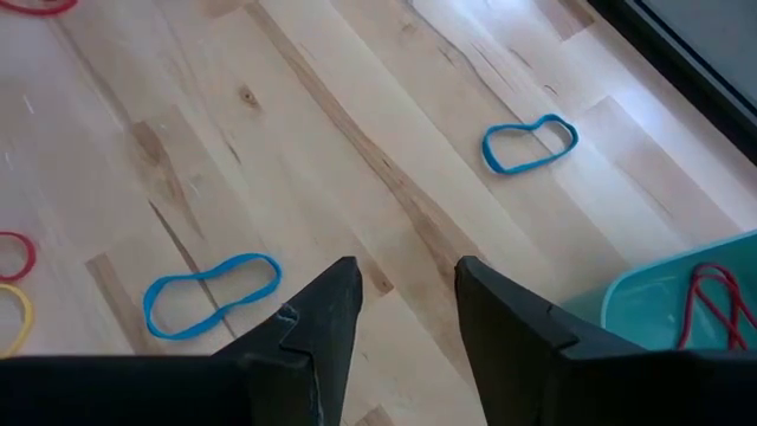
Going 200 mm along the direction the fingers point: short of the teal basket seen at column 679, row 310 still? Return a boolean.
false

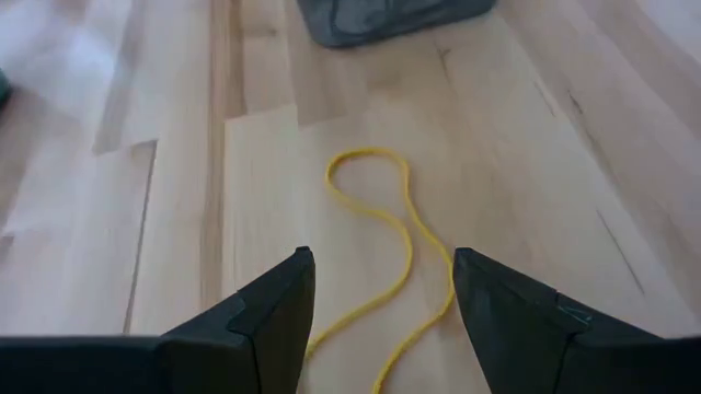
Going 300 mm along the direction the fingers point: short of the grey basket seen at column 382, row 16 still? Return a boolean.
false

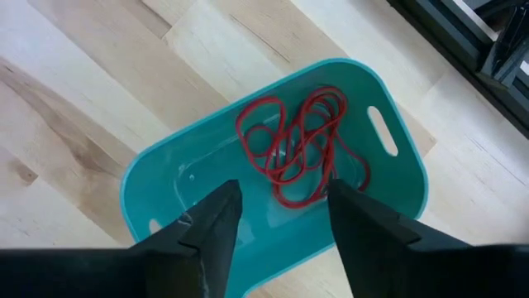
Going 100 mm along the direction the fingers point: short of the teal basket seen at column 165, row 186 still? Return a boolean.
false

